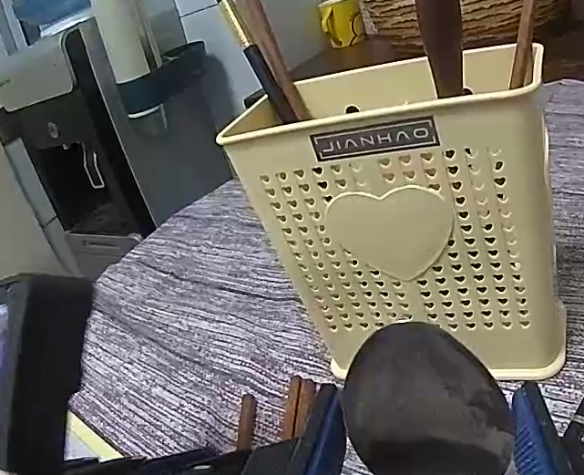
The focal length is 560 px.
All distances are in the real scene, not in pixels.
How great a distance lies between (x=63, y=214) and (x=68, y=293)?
112.9cm

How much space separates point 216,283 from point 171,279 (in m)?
0.053

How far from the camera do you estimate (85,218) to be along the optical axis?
47.25 inches

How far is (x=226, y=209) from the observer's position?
58.0 centimetres

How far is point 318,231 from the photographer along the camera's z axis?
25.8cm

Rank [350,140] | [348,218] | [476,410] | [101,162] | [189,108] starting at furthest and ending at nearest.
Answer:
1. [189,108]
2. [101,162]
3. [348,218]
4. [350,140]
5. [476,410]

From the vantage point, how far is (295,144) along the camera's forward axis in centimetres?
23.4

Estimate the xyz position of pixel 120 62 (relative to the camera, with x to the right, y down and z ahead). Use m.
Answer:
(-0.312, -0.300, 0.923)

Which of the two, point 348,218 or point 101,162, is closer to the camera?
point 348,218

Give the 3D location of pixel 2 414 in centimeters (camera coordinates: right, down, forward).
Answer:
(-9.1, 5.1, 14.8)

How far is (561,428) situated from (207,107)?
3.460 ft

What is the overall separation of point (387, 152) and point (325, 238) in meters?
0.059

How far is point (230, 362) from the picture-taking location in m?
0.365

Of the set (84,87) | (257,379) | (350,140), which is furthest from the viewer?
(84,87)

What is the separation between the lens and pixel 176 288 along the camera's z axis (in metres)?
0.479

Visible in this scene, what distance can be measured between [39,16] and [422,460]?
1.140m

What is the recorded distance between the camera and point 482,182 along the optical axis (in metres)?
0.211

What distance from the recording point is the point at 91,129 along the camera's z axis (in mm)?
978

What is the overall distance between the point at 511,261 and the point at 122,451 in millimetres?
261

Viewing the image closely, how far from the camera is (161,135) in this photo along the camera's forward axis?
1070mm

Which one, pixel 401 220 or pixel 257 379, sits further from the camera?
pixel 257 379

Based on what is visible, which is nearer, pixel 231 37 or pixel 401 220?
pixel 401 220

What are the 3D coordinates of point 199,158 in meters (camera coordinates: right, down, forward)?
(-0.198, -0.164, 1.162)
